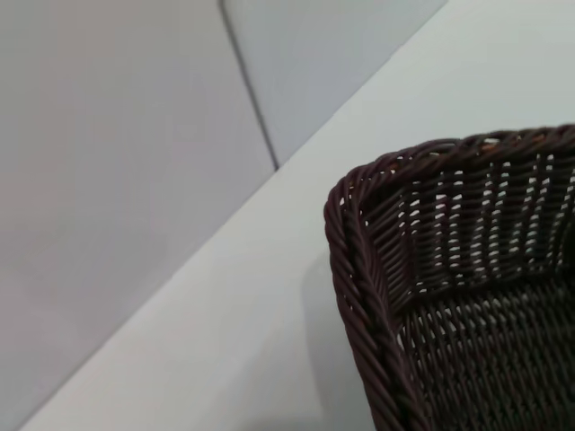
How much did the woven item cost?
Can't tell from the photo.
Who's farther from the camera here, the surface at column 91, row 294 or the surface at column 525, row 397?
the surface at column 91, row 294
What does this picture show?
A dark brown woven basket sits on a plain white surface next to a light grey panel with a dark seam.
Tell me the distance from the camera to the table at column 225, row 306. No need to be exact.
0.42 metres
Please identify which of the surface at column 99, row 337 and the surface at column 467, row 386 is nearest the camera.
the surface at column 467, row 386
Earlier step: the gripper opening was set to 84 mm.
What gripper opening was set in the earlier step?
The gripper opening was set to 84 mm.
